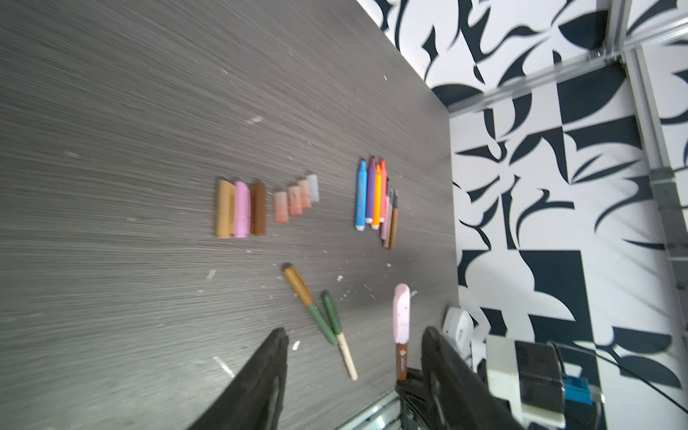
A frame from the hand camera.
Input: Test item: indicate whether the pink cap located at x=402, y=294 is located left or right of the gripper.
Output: right
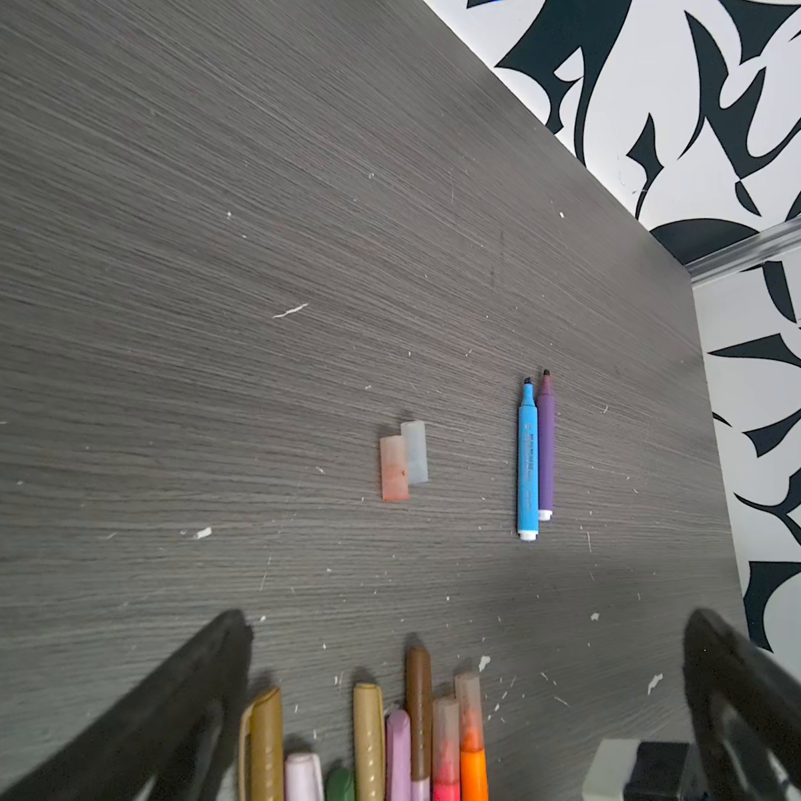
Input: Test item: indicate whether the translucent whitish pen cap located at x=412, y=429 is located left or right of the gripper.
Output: left
